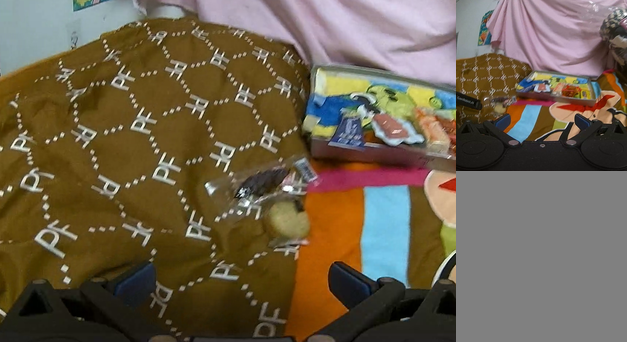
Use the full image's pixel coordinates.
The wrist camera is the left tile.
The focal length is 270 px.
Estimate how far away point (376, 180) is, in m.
0.318
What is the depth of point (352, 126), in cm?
33.7
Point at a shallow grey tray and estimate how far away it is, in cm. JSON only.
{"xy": [404, 159], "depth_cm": 31.8}
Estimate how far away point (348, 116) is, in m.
0.371
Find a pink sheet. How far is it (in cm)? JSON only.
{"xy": [349, 0], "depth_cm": 41.1}
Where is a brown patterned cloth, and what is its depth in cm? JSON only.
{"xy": [112, 164], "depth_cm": 26.6}
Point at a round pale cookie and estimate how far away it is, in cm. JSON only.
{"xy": [288, 222], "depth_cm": 28.2}
